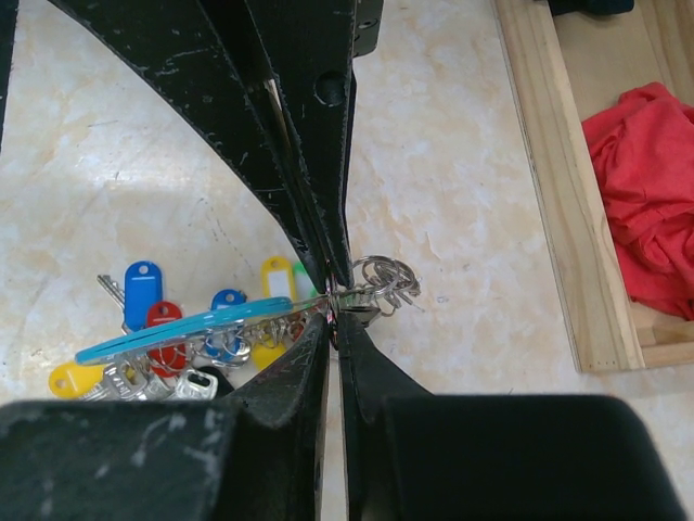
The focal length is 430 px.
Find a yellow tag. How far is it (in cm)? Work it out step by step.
Location: (278, 277)
Edges: (262, 280), (293, 277)
Span in pixels = √((293 - 262)² + (280 - 277)²) = 31 px
Real span ≈ 2.2 cm
Depth = focal length × real span / span in pixels = 430 × 2.2 / 31 = 30.5 cm
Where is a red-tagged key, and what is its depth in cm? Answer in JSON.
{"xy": [167, 358], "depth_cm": 26.7}
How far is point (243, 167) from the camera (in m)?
0.109
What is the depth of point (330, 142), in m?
0.107
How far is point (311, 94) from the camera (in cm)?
9.6
